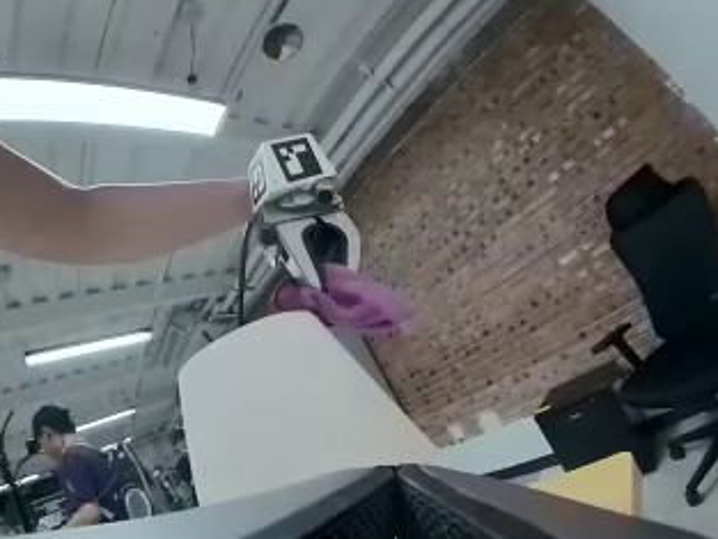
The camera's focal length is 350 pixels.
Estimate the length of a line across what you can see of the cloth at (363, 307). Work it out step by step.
True span ~ 13.0 cm
Edges: (294, 282), (404, 322)
Span in pixels = sqrt((404 - 294)**2 + (322 - 282)**2) = 117 px
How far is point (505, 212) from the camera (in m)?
1.974
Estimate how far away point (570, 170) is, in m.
1.717
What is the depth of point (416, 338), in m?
2.506
